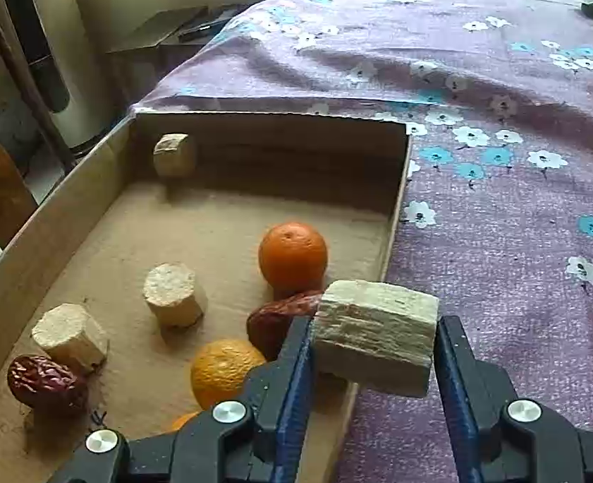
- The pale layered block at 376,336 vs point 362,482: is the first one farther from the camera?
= no
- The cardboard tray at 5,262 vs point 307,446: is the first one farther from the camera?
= yes
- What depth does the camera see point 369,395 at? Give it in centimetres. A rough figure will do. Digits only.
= 18
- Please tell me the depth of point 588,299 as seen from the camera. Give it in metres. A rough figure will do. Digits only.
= 0.18
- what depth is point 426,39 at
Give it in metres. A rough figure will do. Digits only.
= 0.39
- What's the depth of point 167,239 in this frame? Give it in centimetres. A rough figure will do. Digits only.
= 26
